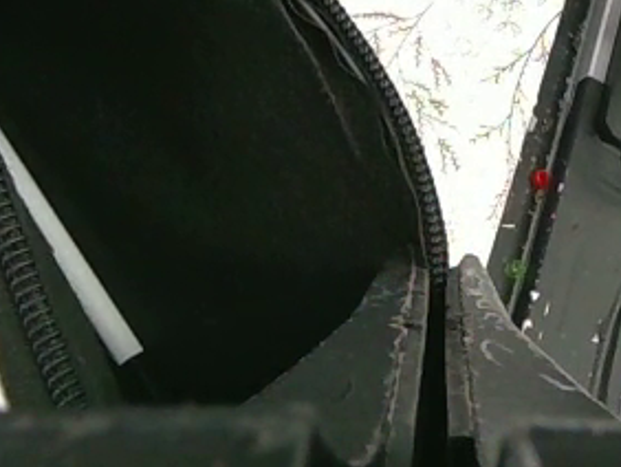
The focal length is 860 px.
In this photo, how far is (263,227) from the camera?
0.151m

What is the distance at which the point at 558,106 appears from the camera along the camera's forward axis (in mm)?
426

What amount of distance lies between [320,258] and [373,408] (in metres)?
0.065

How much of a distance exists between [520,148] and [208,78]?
0.293 m

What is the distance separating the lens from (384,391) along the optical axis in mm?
88

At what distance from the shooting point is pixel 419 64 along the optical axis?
0.404m

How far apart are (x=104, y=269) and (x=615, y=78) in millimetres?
335

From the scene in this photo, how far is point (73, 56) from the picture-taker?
6.17 inches

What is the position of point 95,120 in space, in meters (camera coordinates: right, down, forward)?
(-0.038, -0.021, 0.161)

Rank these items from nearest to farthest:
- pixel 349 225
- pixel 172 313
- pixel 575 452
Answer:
pixel 575 452 → pixel 349 225 → pixel 172 313

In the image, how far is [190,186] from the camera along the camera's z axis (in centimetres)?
15.6

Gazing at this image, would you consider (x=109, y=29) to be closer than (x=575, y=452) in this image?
No

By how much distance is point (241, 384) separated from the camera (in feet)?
0.540

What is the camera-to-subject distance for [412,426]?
0.082 metres

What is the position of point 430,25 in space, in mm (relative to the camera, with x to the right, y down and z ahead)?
(59, -102, 412)

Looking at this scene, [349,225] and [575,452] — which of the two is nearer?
[575,452]

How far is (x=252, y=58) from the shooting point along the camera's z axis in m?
0.138

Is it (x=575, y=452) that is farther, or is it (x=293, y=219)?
(x=293, y=219)

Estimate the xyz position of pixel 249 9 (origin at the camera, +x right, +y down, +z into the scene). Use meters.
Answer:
(-0.009, -0.035, 0.134)

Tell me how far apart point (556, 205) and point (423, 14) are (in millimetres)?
114

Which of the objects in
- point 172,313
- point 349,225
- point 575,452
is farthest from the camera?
point 172,313

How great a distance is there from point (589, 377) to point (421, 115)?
144 mm

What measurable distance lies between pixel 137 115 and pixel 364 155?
45mm
